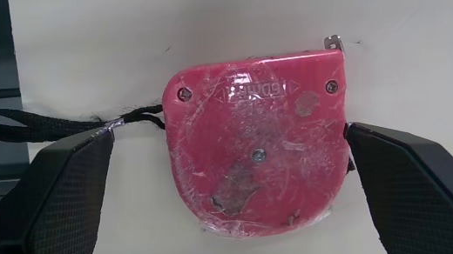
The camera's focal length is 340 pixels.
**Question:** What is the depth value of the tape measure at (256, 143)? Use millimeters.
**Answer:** 97 millimeters

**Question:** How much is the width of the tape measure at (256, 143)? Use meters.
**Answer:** 0.053 meters

